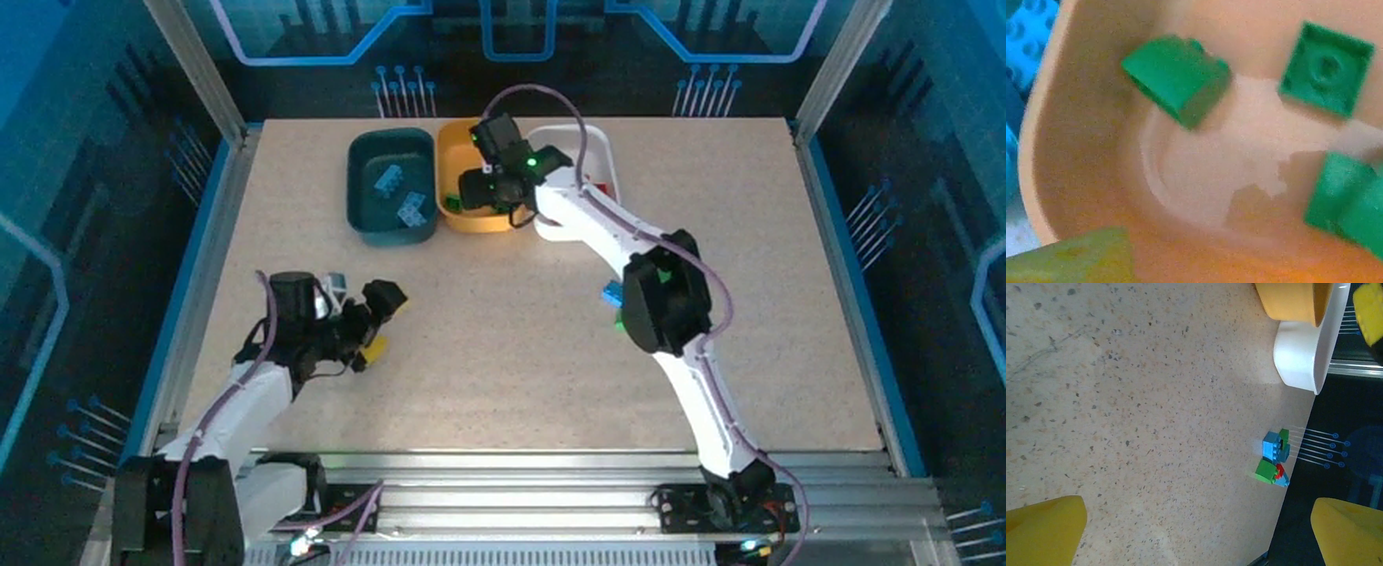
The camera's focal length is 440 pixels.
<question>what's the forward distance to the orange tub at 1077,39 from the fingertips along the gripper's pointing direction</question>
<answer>7.8 cm</answer>
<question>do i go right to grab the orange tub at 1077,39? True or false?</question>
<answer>false</answer>
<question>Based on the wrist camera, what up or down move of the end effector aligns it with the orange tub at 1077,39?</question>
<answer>up by 1.9 cm</answer>
